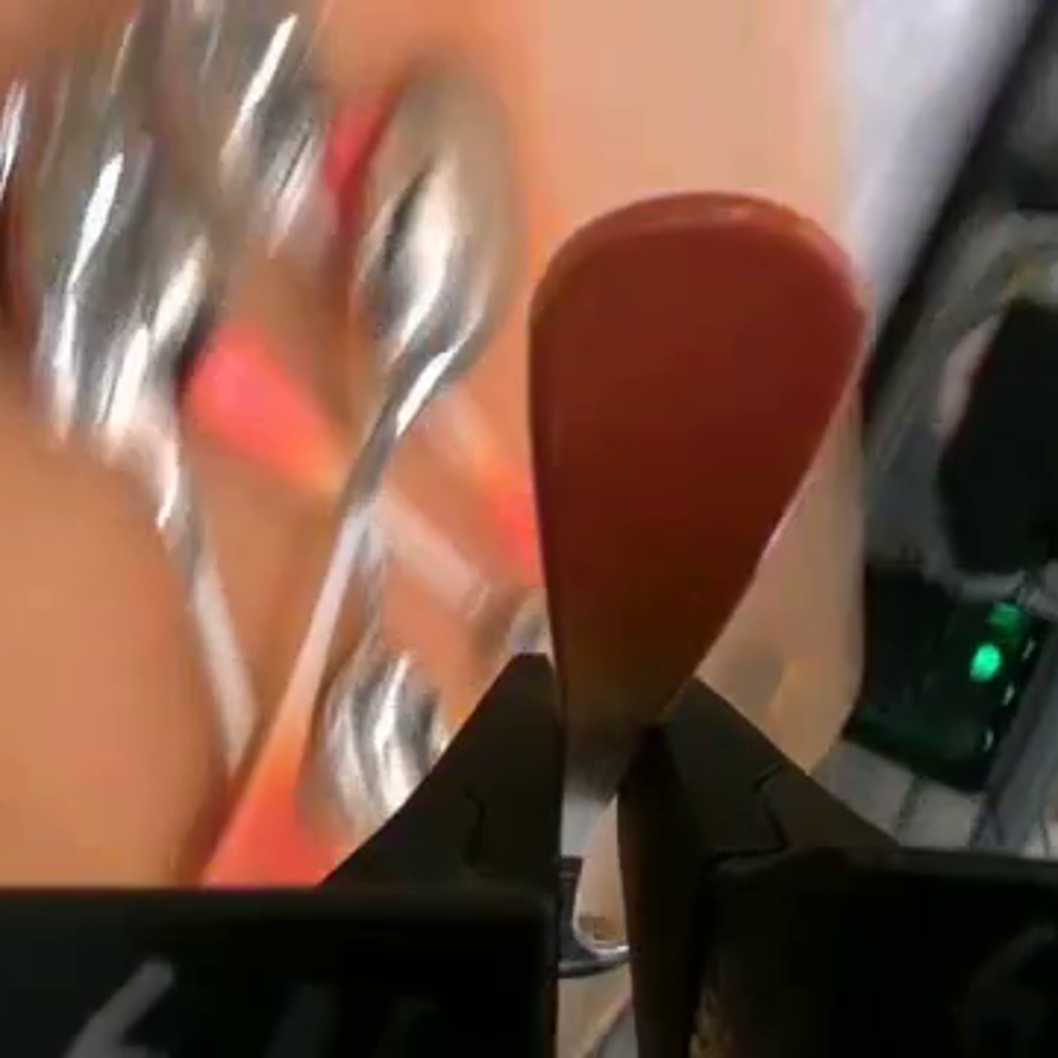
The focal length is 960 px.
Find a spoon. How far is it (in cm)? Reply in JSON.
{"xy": [104, 260], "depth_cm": 14.6}
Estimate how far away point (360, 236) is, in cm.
18.8
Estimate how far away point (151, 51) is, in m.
0.153
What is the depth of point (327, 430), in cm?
19.8
